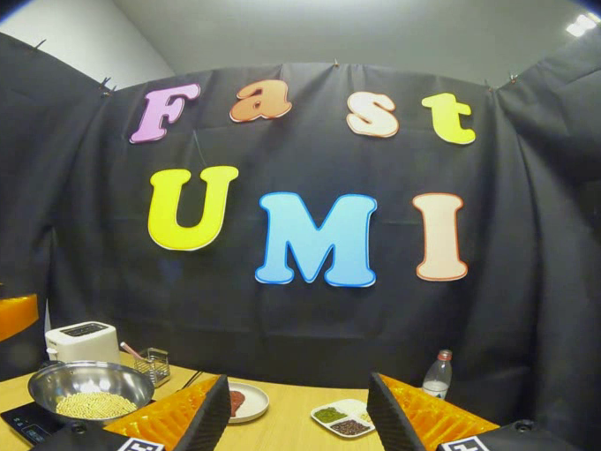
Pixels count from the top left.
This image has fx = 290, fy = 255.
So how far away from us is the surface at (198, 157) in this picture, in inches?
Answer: The surface at (198, 157) sits about 38 in away.
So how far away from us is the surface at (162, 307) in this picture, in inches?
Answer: The surface at (162, 307) sits about 33 in away.
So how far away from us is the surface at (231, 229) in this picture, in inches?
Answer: The surface at (231, 229) sits about 35 in away.
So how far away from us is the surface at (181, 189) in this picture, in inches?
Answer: The surface at (181, 189) sits about 37 in away.
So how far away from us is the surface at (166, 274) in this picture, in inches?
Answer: The surface at (166, 274) sits about 34 in away.
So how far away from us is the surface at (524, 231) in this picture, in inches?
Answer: The surface at (524, 231) sits about 29 in away.
